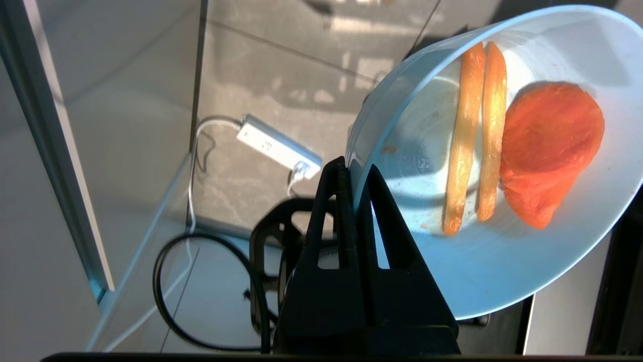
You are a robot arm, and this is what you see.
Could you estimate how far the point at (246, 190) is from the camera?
Somewhere near 89.8 centimetres.
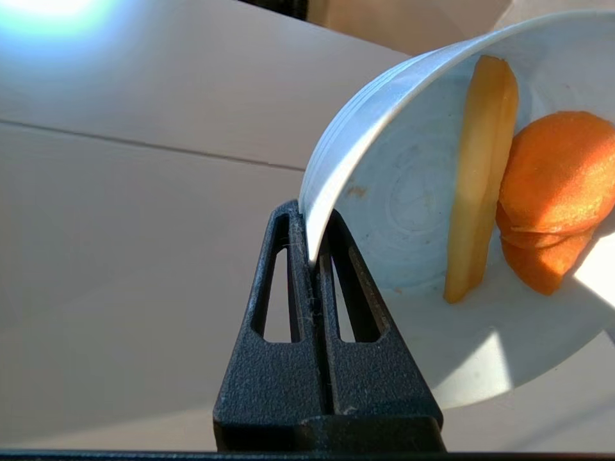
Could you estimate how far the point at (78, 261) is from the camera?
Somewhere near 25.1 centimetres.
